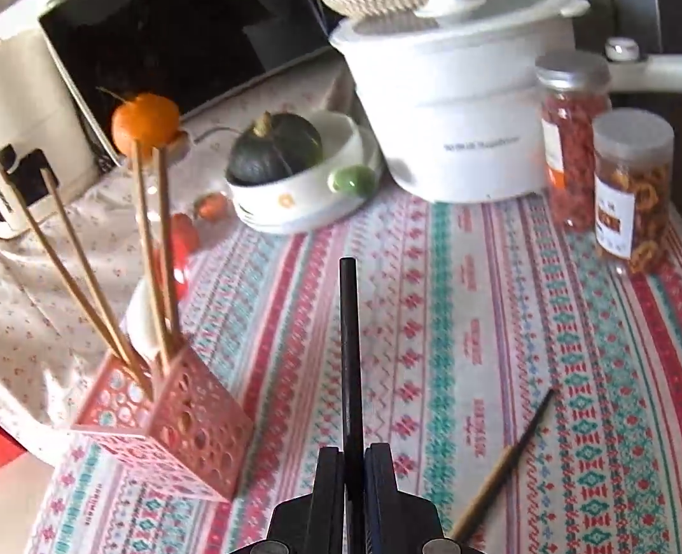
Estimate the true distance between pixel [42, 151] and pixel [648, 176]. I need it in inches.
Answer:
Roughly 29.5 inches
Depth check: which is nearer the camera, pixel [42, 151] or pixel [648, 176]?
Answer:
Pixel [648, 176]
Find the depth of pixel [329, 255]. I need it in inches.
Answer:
Roughly 18.3 inches
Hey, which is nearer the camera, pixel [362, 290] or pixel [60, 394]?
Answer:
Pixel [362, 290]
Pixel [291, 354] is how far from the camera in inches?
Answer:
Roughly 15.1 inches
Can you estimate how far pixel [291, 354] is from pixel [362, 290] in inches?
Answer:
Roughly 3.3 inches
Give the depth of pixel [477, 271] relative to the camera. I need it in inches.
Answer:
Roughly 15.0 inches
